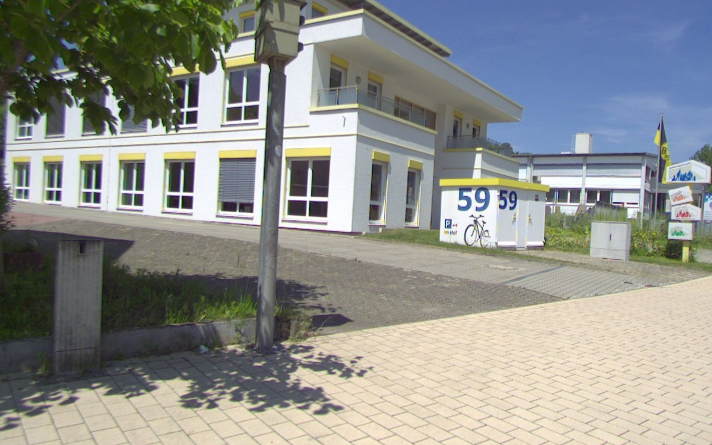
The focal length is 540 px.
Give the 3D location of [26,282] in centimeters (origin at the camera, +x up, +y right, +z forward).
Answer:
(-54, -309, 529)

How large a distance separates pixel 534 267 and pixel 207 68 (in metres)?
10.6

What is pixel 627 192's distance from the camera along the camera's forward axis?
46901 mm

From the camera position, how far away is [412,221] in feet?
73.4

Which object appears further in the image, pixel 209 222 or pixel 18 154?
pixel 18 154

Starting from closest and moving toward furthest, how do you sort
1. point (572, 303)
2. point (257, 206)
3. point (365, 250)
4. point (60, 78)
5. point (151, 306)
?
point (151, 306) → point (60, 78) → point (572, 303) → point (365, 250) → point (257, 206)

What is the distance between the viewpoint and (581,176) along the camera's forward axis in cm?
4922

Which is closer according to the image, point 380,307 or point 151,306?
point 151,306

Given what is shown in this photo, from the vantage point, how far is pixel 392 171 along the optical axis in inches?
808

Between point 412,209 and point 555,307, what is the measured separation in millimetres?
15074

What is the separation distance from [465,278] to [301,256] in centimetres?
376

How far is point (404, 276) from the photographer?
32.9 feet

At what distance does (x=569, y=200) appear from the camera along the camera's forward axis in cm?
4983

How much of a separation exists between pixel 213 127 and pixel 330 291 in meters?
16.2

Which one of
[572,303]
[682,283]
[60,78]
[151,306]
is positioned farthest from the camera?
[682,283]

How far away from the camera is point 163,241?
1396 cm

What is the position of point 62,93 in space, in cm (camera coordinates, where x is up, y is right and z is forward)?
(139, -326, 627)

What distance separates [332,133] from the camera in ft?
63.3

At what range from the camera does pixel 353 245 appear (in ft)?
50.0

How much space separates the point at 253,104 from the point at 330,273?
1367 centimetres

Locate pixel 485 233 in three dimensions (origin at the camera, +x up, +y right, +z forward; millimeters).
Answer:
(-308, 3917, 16345)

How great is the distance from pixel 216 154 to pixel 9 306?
60.2 ft

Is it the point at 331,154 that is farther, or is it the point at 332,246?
the point at 331,154
